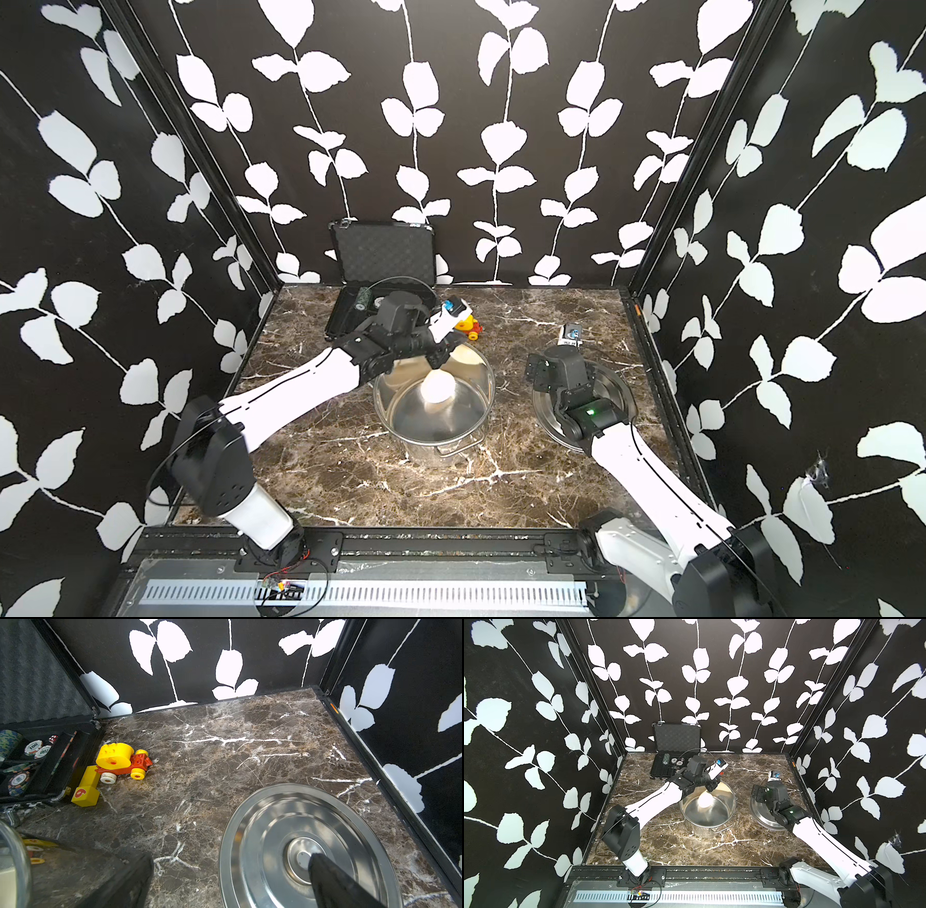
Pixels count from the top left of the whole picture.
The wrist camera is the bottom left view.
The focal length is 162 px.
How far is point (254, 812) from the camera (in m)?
0.301
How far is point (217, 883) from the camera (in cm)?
25.2
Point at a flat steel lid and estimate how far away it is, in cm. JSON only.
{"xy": [274, 819], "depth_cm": 28.4}
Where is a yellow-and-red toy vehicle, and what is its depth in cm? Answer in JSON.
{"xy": [118, 762], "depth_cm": 32.5}
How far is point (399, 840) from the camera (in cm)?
26.6
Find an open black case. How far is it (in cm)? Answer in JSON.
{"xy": [37, 693], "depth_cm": 37.5}
